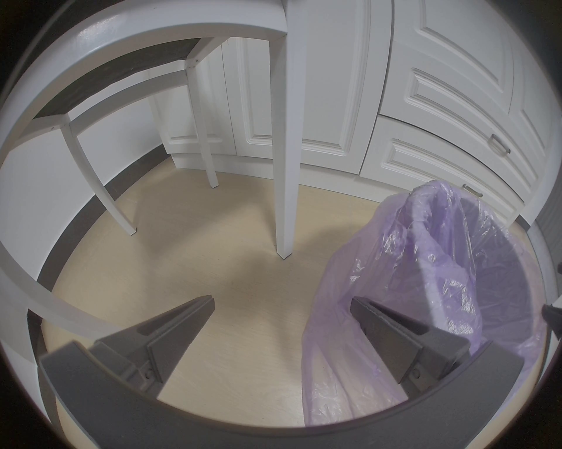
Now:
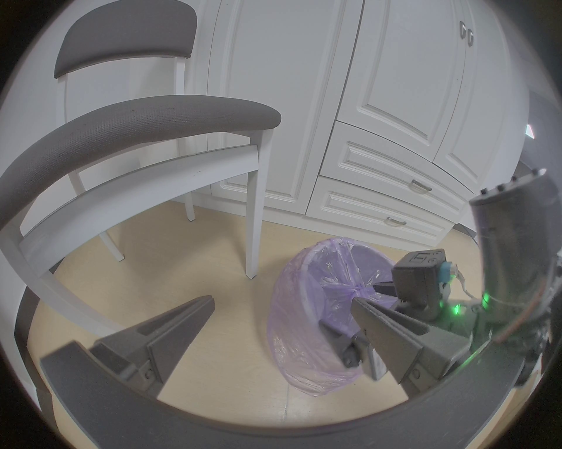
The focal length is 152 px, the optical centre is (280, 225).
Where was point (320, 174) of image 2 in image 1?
[381, 114]
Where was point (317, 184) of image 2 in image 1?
[377, 128]
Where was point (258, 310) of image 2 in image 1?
[291, 305]
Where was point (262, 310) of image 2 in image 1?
[297, 307]
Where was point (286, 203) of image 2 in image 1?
[333, 157]
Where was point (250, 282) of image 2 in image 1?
[282, 263]
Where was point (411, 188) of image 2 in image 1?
[490, 146]
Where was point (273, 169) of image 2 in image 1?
[313, 109]
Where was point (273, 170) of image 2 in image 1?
[313, 111]
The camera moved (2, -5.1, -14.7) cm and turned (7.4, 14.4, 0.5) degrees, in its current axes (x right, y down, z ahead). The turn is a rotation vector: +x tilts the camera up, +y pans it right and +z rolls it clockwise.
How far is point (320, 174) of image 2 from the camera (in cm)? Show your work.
Same point in image 1: (381, 114)
Lens distortion: too large to triangulate
Depth by eye ≈ 49.4 cm
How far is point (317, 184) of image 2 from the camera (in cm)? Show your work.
Same point in image 1: (377, 128)
Lens distortion: too large to triangulate
Depth by eye ≈ 52.0 cm
